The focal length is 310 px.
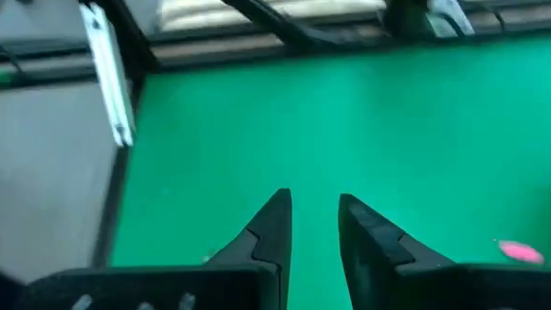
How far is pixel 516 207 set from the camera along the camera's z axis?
302 mm

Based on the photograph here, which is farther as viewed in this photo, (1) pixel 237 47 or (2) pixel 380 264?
(1) pixel 237 47

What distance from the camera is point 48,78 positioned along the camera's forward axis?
1.342 feet

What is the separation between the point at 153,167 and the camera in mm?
353

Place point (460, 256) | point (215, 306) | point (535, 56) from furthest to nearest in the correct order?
point (535, 56)
point (460, 256)
point (215, 306)

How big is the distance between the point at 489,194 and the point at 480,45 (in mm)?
227

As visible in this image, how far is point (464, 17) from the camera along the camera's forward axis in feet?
1.311

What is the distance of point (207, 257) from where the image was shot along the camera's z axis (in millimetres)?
297

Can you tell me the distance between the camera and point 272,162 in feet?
1.145

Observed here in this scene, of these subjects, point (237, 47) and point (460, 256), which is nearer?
point (460, 256)

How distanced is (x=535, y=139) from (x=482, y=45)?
0.501 ft

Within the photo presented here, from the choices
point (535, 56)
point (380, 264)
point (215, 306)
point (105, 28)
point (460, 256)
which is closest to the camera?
point (215, 306)

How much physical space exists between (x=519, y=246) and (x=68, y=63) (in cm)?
57.0

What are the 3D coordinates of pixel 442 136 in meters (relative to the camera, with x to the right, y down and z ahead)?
(0.196, -0.022, 0.350)

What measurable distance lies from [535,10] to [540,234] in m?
0.315

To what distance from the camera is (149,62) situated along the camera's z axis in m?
0.406

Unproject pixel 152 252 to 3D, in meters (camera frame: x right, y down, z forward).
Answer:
(-0.121, 0.096, 0.304)

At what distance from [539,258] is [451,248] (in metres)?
0.076

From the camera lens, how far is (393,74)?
39.4 cm

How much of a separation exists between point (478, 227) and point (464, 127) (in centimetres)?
12.1

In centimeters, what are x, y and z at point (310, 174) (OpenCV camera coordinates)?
(4.0, 2.2, 34.1)

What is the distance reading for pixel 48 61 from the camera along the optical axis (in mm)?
426

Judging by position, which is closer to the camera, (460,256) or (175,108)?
(460,256)
